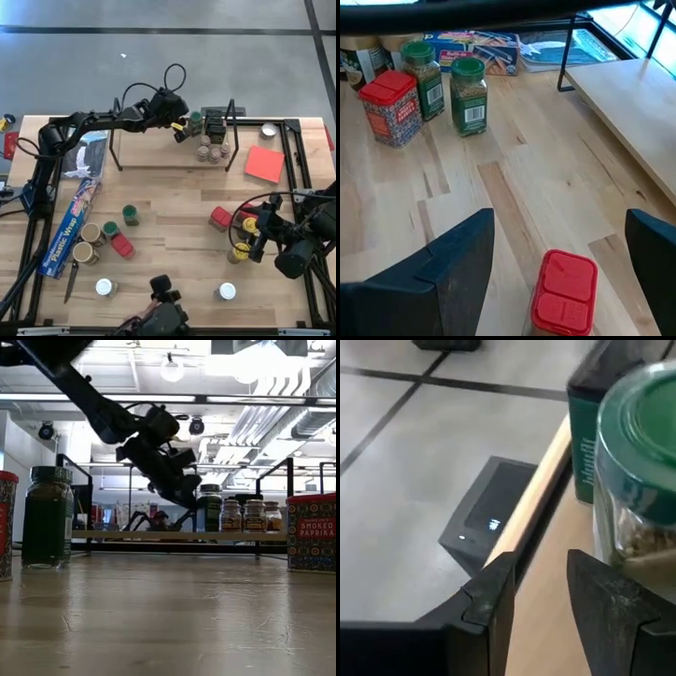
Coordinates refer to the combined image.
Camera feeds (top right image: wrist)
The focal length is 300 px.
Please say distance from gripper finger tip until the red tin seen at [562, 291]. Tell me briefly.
Roughly 154 millimetres.

